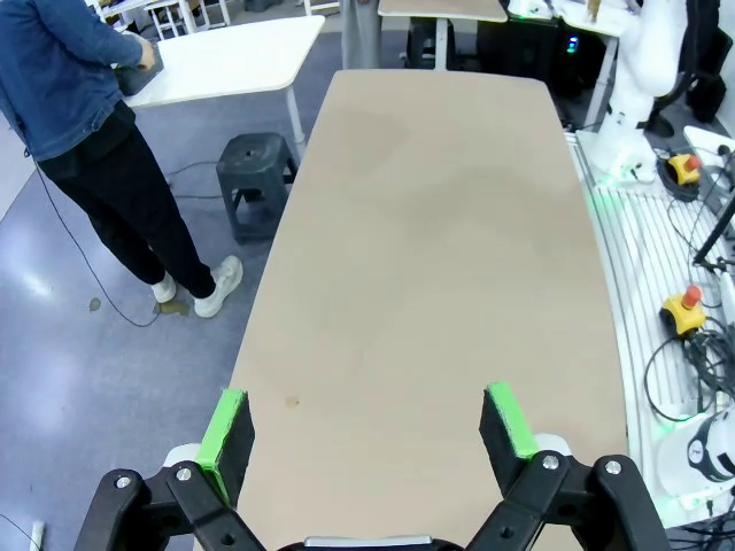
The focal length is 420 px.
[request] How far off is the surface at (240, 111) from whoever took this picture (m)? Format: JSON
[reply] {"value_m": 2.576}
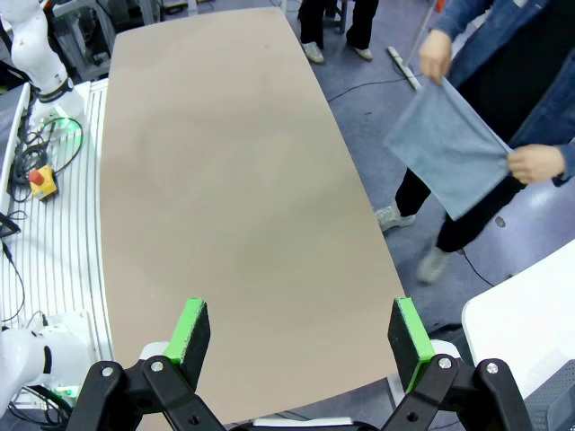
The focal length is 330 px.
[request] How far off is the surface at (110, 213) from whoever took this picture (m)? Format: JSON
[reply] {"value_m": 0.651}
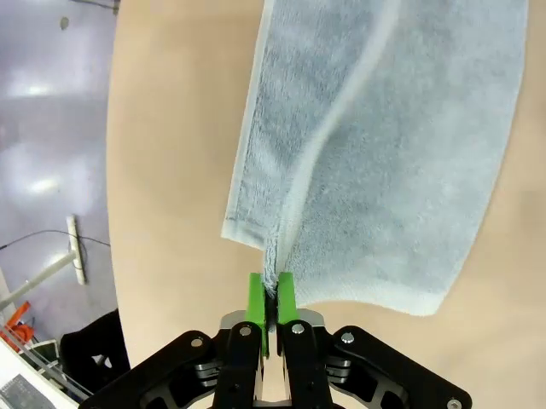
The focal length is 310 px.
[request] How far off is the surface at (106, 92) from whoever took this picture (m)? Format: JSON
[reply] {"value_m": 1.227}
